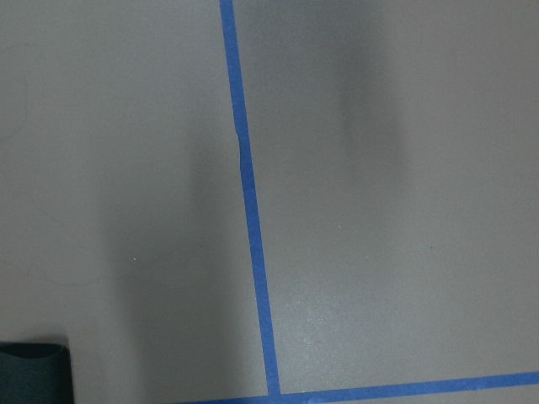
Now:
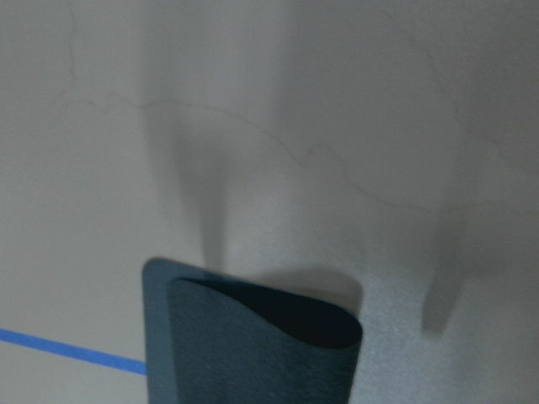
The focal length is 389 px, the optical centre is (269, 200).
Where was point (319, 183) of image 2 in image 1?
[36, 283]
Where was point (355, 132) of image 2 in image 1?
[46, 258]
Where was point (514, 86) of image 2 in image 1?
[96, 231]
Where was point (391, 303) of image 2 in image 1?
[82, 337]
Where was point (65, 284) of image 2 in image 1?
out of view
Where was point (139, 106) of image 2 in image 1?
out of view
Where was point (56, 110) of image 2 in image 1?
out of view
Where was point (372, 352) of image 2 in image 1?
[82, 369]
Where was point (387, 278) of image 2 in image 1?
[77, 323]
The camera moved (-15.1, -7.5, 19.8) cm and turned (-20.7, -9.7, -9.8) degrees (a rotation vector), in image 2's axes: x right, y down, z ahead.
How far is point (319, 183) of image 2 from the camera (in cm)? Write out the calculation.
Match in image 1: (36, 283)
Lens distortion: small
Corrected for the turn = (36, 283) rotated by (20.7, 9.7, 9.8) degrees = (119, 108)
Shift in x = 119 - 319 = -200 px
Pixels from centre = 119 - 269 = -150 px
Depth = (focal length × move right - pixels from centre × move ahead) / shift = (389 × (-15.1) - (-150) × 19.8) / (-200) = (-5873.9 - (-2970)) / (-200) = -2903.9 / (-200) = 14.5 cm
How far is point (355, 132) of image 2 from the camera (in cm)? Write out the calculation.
Match in image 1: (46, 258)
Lens distortion: small
Corrected for the turn = (46, 258) rotated by (20.7, 9.7, 9.8) degrees = (128, 85)
Shift in x = 128 - 355 = -227 px
Pixels from centre = 128 - 269 = -141 px
Depth = (focal length × move right - pixels from centre × move ahead) / shift = (389 × (-15.1) - (-141) × 19.8) / (-227) = (-5873.9 - (-2791.8)) / (-227) = -3082.1 / (-227) = 13.6 cm
